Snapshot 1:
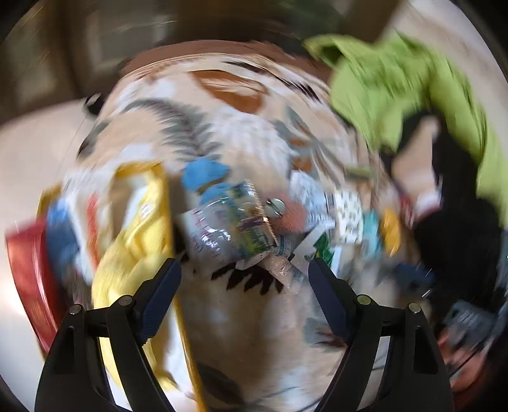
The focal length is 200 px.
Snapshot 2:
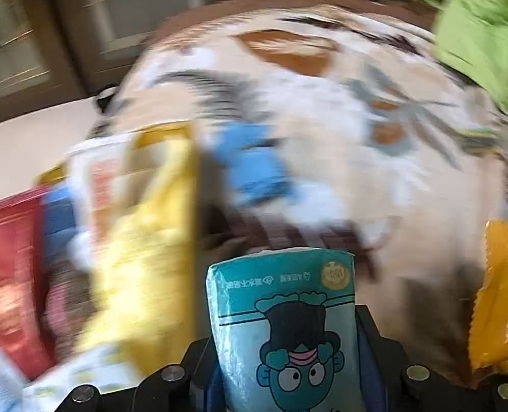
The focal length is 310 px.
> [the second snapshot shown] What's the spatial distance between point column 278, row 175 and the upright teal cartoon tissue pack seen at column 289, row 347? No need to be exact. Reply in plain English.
My estimate is 7 in.
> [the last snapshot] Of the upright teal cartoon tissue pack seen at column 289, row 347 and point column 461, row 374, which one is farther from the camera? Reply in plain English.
Point column 461, row 374 is deeper.
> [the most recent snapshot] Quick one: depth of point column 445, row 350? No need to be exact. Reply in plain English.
Maybe 7 in.
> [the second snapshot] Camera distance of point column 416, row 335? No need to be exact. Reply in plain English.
7 in, roughly.
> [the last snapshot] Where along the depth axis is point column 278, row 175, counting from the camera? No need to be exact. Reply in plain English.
The depth is 9 in.
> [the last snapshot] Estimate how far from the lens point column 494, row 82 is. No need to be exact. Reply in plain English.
12 in.
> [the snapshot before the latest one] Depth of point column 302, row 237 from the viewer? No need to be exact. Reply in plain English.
Approximately 8 in.
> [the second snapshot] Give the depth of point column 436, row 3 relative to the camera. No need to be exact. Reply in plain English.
Around 18 in.
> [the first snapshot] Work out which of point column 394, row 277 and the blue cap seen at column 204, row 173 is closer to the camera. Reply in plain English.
The blue cap seen at column 204, row 173 is closer to the camera.
